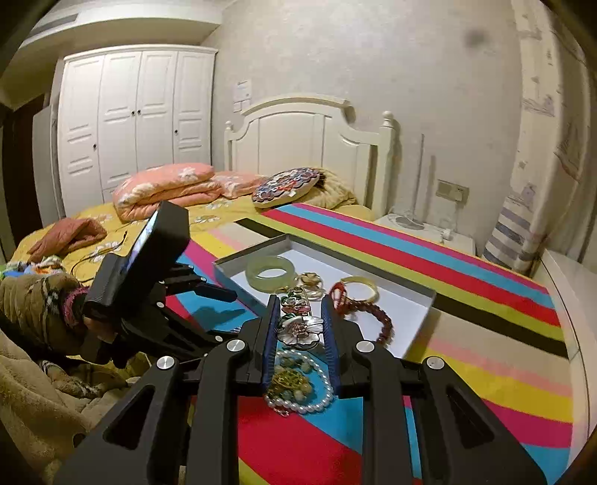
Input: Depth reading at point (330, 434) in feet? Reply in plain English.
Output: Relative to the camera, point (330, 434) sits at a depth of 0.5 feet.
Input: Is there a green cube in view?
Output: no
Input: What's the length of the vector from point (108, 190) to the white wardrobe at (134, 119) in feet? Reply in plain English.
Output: The white wardrobe at (134, 119) lies at a distance from point (108, 190) of about 2.4 feet.
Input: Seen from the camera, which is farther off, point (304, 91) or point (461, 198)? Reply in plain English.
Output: Of the pair point (304, 91) and point (461, 198), the one farther out is point (304, 91).
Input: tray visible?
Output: yes
